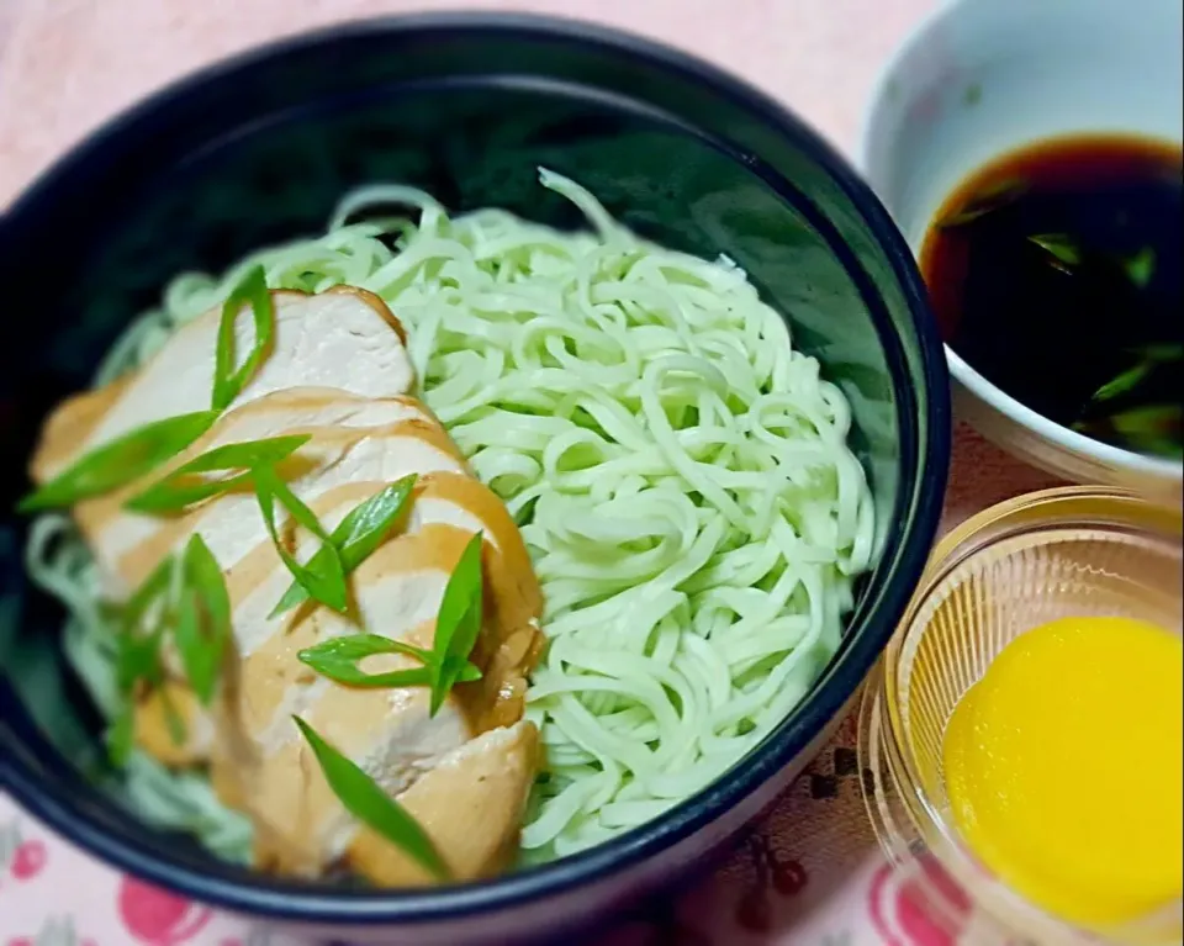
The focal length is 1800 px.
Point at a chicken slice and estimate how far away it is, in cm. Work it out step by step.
Location: (188, 368)
Edge pixels: (43, 431), (398, 323)
Apparent span = √((398 - 43)² + (431 - 323)²) = 371 px
Actual span ≈ 7.2 cm
Distance = focal length × actual span / apparent span = 1800 × 7.2 / 371 = 34.9 cm
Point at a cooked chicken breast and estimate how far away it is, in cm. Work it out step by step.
Location: (389, 596)
Edge pixels: (216, 315), (458, 877)
Apparent span = √((458 - 216)² + (877 - 315)²) = 612 px
Actual span ≈ 10.8 cm
Distance = focal length × actual span / apparent span = 1800 × 10.8 / 612 = 31.8 cm
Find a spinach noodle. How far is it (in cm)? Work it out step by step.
Location: (596, 485)
Edge pixels: (183, 275), (836, 627)
Apparent span = √((836 - 183)² + (627 - 275)²) = 742 px
Actual span ≈ 15.0 cm
Distance = focal length × actual span / apparent span = 1800 × 15.0 / 742 = 36.4 cm
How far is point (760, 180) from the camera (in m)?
0.37
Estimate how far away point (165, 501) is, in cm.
31.6
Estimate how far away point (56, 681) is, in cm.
31.1
